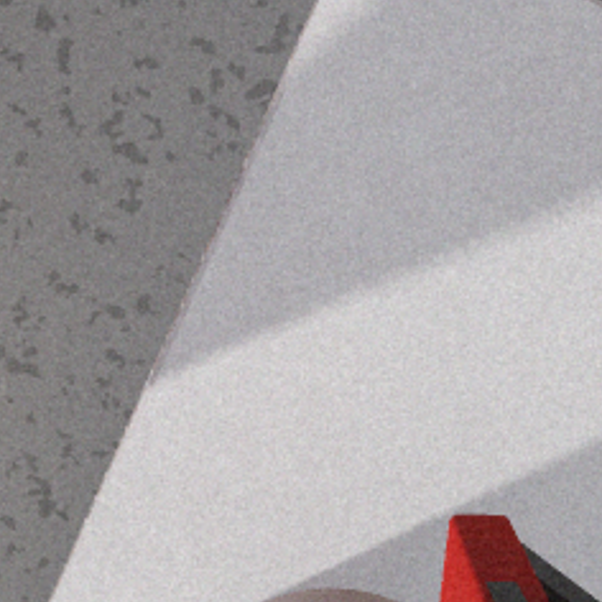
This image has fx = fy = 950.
estimated depth of the point at x=327, y=136 (centimeters): 12
larger camera distance the point at x=437, y=19 or the point at x=62, y=85: point at x=62, y=85
the box at x=427, y=358 camera range (centimeters): 13
